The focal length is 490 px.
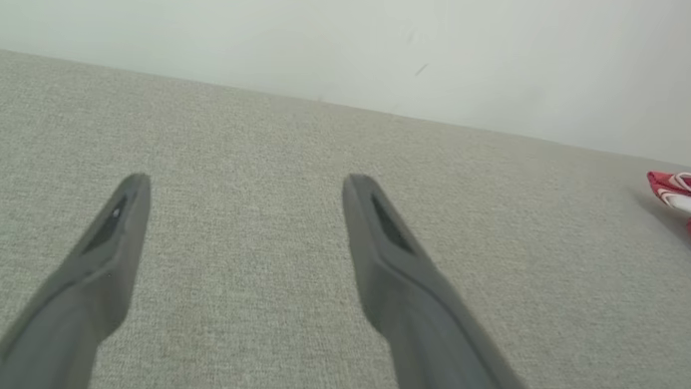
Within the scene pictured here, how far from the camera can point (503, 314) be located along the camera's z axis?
285 millimetres

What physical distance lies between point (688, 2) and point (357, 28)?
0.43 m

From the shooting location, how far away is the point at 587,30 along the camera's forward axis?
0.67 metres

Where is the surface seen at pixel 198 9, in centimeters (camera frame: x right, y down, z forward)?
(-16.1, -20.6, 50.8)

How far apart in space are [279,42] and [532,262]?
36.8 centimetres

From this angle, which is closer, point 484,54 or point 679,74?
point 484,54

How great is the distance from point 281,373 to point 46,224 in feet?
0.43

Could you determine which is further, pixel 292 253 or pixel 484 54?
pixel 484 54

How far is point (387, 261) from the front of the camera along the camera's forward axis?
0.268ft

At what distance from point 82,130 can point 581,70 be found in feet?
2.12

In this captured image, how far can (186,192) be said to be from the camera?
10.54 inches

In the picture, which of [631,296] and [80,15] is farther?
[80,15]

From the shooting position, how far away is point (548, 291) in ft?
1.03

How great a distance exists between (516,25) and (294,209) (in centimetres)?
47.4

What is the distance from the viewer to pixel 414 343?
74 millimetres

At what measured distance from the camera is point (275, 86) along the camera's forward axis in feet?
1.95

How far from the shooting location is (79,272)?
75 mm

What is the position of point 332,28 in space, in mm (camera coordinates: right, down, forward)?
(-15, -195, 568)

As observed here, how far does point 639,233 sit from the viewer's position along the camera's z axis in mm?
417

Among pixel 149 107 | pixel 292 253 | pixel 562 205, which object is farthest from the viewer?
pixel 562 205

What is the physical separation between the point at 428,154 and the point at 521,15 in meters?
0.32

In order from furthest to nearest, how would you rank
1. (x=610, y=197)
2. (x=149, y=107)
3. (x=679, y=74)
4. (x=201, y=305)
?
(x=679, y=74)
(x=610, y=197)
(x=149, y=107)
(x=201, y=305)

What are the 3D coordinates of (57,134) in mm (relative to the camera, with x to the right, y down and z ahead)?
(-176, -35, 269)
